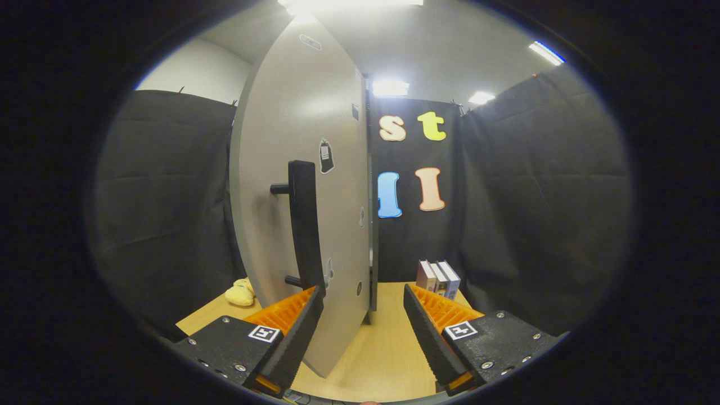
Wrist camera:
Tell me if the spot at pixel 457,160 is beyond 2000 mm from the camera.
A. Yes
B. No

B

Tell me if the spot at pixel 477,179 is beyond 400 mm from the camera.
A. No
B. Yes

B

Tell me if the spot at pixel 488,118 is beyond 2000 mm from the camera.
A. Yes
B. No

B

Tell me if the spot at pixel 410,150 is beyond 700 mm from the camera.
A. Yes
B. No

A

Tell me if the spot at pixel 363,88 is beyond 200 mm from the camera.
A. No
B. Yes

B

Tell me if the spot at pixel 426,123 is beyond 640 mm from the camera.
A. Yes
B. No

A

